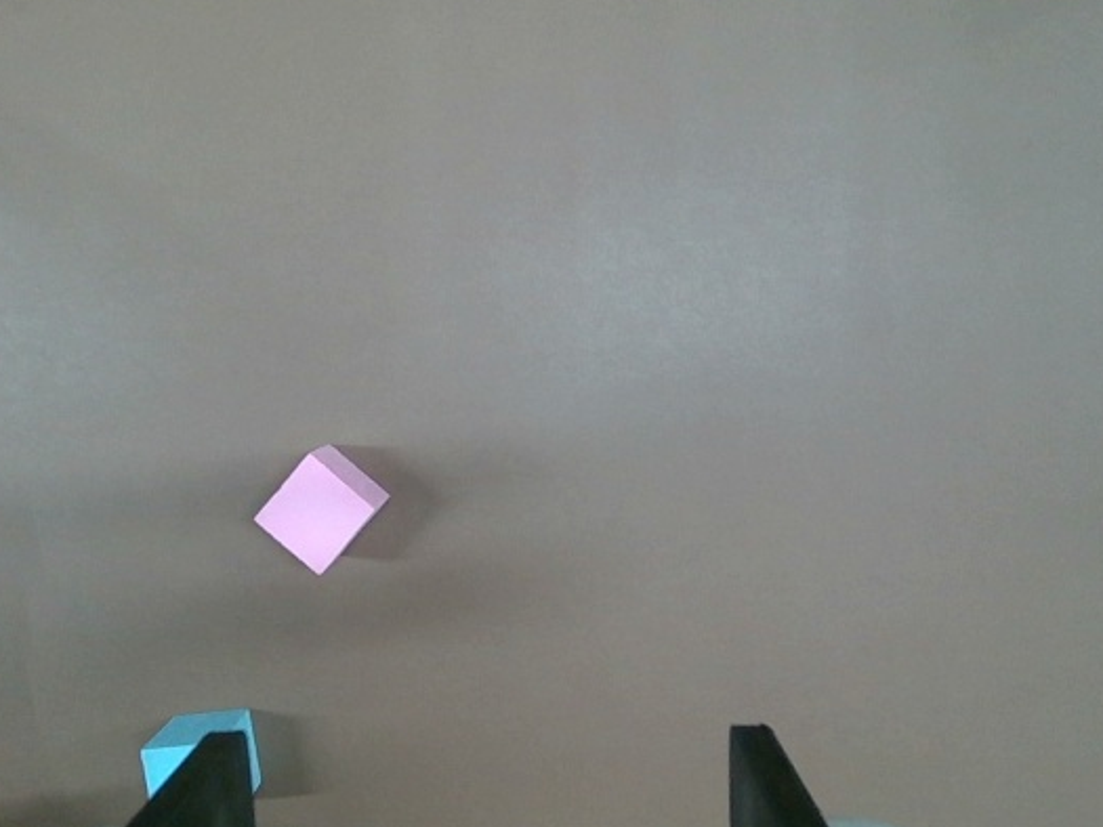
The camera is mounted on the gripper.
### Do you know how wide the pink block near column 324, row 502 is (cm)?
7.2cm

